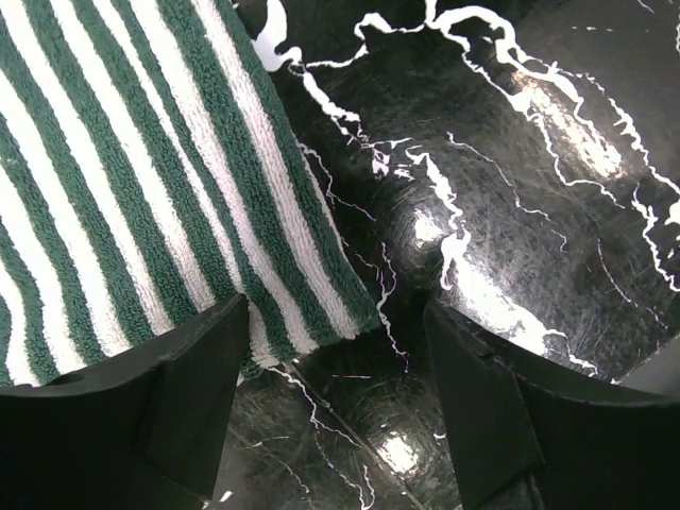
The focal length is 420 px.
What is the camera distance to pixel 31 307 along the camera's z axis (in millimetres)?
147

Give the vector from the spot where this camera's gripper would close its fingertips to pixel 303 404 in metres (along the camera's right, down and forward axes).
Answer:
(-0.013, 0.038, 0.013)

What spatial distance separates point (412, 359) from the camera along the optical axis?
0.157m

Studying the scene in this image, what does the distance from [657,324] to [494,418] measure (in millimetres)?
104

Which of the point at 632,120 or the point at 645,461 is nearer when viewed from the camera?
the point at 645,461

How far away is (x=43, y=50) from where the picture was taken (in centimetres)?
14.2

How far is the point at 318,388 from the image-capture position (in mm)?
161

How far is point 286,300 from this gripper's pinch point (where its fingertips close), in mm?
19

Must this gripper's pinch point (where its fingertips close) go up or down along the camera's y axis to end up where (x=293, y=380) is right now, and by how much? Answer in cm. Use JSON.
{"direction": "down", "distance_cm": 2.8}

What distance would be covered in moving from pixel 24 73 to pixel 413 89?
136 mm

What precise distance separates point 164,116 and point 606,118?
154mm

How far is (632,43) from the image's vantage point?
0.462ft

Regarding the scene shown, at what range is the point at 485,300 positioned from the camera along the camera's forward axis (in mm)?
153

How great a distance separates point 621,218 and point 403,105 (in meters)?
0.088

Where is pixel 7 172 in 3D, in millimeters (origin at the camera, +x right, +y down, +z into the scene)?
(-118, -30, 145)

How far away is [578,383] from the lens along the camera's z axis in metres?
0.078

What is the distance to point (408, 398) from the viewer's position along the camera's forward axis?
159 millimetres

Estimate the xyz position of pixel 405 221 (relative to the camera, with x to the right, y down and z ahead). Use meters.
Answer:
(0.023, -0.014, 0.152)

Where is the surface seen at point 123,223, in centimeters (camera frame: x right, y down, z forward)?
(-7.7, -1.2, 14.5)

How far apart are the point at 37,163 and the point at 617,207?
0.206 m

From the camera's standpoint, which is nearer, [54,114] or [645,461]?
[645,461]

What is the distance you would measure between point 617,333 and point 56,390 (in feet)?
0.557

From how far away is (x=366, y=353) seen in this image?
158mm

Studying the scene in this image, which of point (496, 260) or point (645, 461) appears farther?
point (496, 260)

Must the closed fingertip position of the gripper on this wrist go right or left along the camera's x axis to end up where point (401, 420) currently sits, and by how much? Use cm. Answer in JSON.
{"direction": "right", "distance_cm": 2.5}
